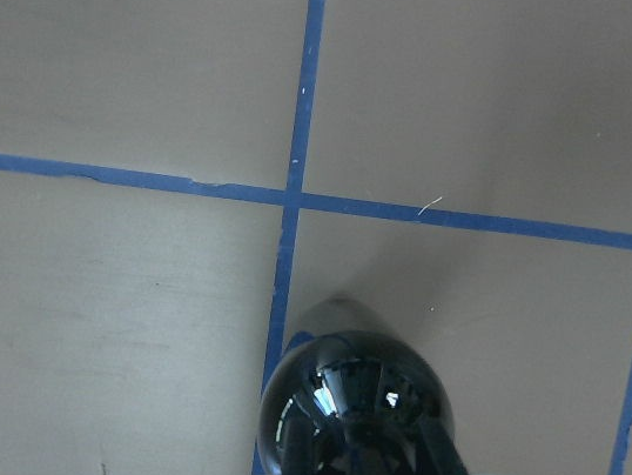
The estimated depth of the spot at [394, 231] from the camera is 34.7 centimetres.
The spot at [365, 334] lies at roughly 21.0 centimetres from the camera.
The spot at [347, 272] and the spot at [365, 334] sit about 14.0 centimetres from each other.
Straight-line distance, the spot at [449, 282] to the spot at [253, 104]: 16.8 centimetres.
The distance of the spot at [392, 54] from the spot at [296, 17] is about 6.3 centimetres.
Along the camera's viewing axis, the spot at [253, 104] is 33.9 centimetres out.
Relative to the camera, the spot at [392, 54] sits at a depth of 33.7 centimetres.
